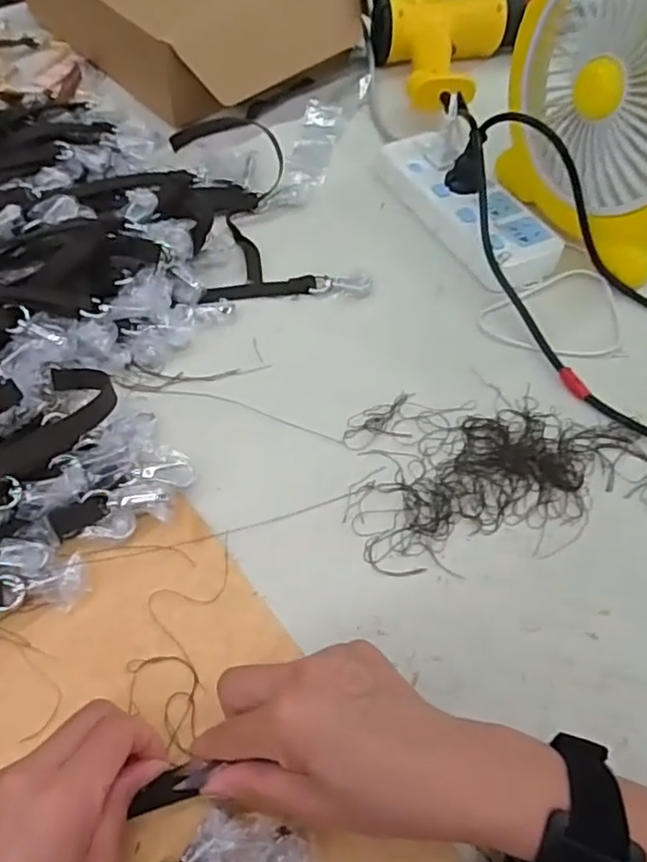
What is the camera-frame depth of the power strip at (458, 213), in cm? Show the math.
Opposite edges: (401, 140), (541, 279)
Actual size across the view ≈ 18.3 cm
Size in the image = √((541 − 401)² + (279 − 140)²) = 197 px
Focal length ≈ 640 px
Depth = focal length × actual size / size in the image = 640 × 18.3 / 197 = 59.5 cm
